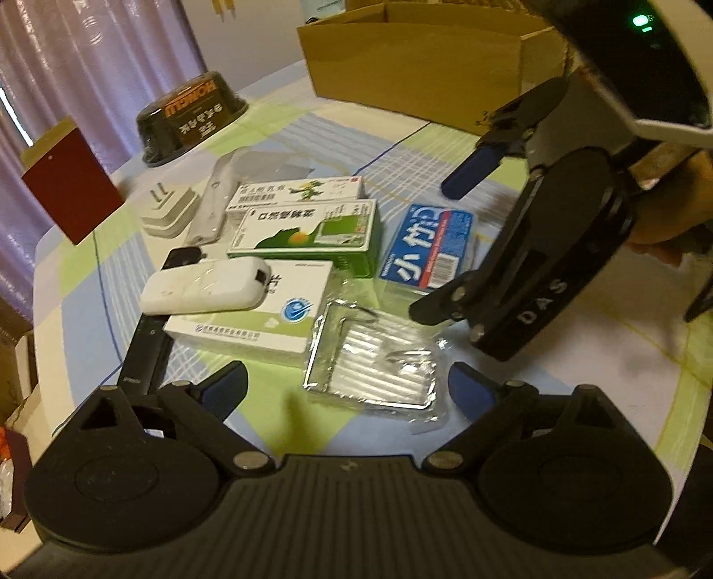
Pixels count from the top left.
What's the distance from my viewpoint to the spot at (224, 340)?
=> 20.4 centimetres.
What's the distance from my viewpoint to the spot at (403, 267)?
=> 20.3 centimetres.
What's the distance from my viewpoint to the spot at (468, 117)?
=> 32.4 centimetres.
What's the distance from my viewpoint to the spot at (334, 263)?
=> 23.4 centimetres.
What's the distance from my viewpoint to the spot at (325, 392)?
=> 17.2 centimetres.
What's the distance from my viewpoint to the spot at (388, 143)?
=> 35.1 centimetres.
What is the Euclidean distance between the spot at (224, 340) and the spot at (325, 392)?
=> 7.9 centimetres.
